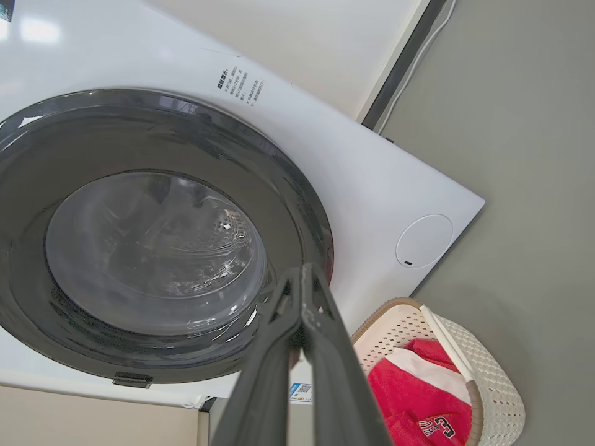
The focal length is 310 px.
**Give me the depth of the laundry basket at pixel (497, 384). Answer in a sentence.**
Measured from the camera, the laundry basket at pixel (497, 384) is 34.8 centimeters away.

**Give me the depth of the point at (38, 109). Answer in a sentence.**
Measured from the camera, the point at (38, 109) is 28.9 centimeters away.

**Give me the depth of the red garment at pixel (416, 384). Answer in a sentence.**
Measured from the camera, the red garment at pixel (416, 384) is 45.1 centimeters away.

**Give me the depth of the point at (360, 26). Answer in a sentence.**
Measured from the camera, the point at (360, 26) is 66.5 centimeters away.

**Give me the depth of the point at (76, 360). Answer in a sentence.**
Measured from the camera, the point at (76, 360) is 46.7 centimeters away.

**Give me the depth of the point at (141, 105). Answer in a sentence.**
Measured from the camera, the point at (141, 105) is 29.8 centimeters away.

